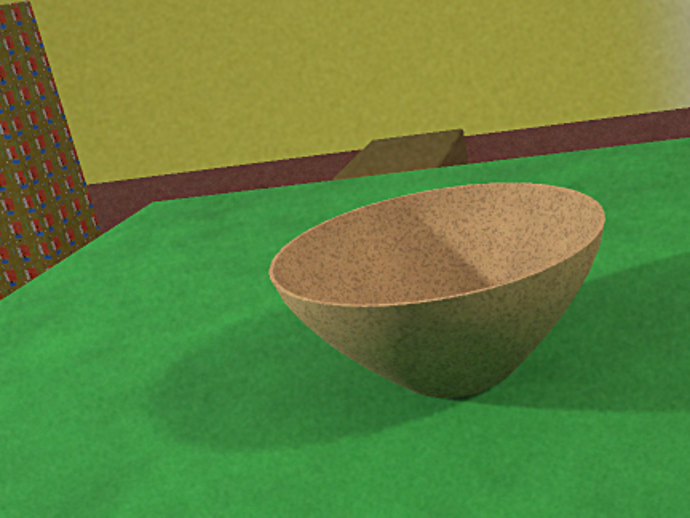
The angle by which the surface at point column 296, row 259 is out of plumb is 19°.
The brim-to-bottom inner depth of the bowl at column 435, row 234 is 2 in.
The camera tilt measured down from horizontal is 19°.
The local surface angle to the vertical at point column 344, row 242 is 25°.
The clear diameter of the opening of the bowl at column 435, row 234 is 5 in.
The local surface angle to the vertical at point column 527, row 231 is 31°.
